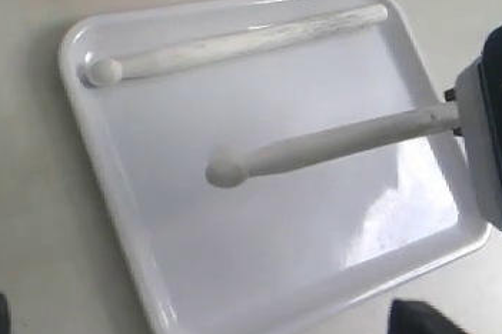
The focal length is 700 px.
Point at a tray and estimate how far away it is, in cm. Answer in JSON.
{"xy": [245, 266], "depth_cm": 38.3}
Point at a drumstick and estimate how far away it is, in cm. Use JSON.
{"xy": [199, 52], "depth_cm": 40.7}
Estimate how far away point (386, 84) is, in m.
0.478
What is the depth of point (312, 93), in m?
0.446
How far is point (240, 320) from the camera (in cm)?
37.1
